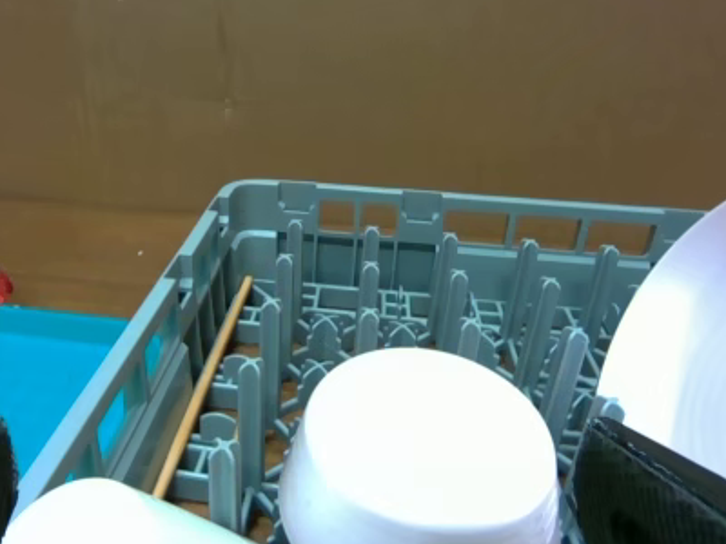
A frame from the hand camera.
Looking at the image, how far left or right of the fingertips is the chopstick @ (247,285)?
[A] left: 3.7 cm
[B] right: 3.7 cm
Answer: A
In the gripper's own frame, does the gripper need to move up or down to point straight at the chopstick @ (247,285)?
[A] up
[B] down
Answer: B
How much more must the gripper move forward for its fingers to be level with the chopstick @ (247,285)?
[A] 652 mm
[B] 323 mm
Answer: B
